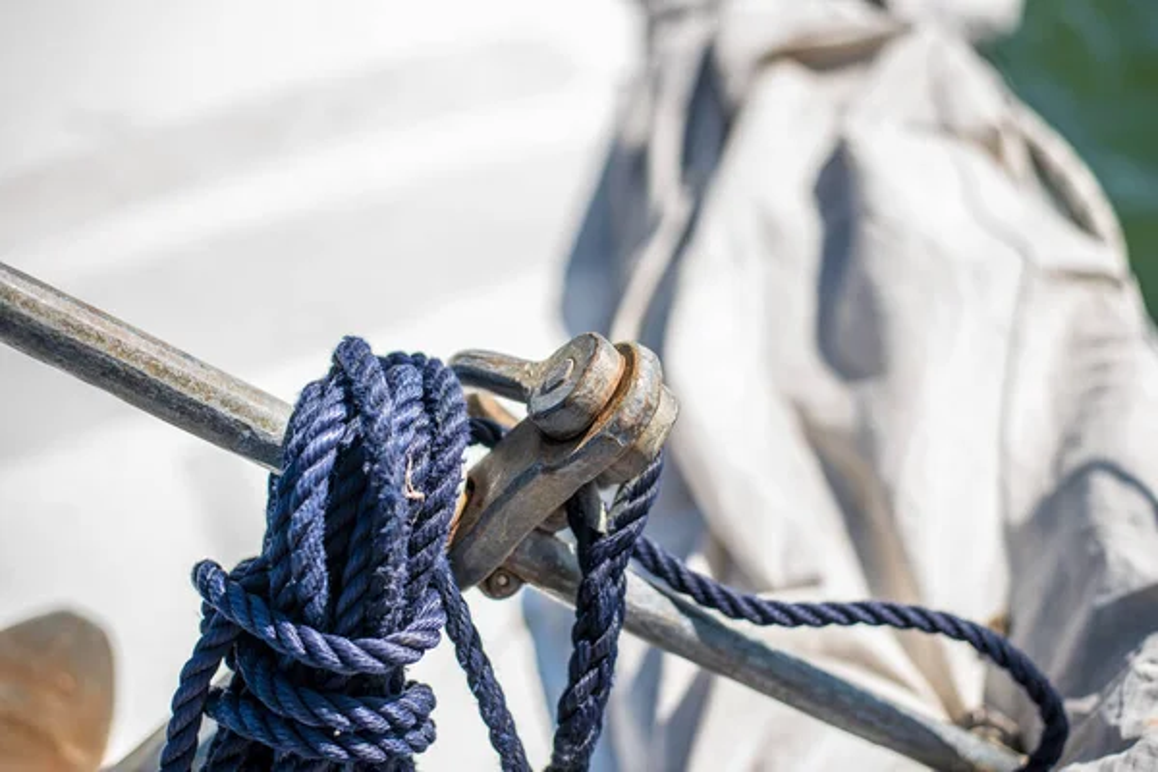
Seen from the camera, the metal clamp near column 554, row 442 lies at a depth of 536 mm.
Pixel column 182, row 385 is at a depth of 538 mm.
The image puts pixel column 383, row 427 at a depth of 515 mm.
